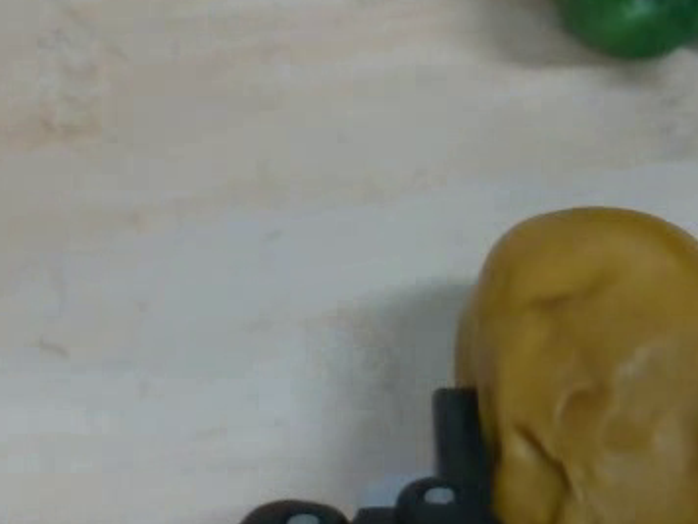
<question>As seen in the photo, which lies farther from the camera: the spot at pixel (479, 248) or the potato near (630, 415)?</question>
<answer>The spot at pixel (479, 248) sits farther back.</answer>
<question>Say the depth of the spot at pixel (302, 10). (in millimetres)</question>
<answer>It's roughly 263 millimetres from the lens.</answer>
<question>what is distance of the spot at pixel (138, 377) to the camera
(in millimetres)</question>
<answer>About 236 millimetres.</answer>
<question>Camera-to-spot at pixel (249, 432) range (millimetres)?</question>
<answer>232 millimetres or so.</answer>
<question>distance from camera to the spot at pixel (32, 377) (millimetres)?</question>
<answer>Estimated at 236 millimetres.</answer>
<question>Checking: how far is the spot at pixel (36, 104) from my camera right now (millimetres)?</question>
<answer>That's 255 millimetres.</answer>
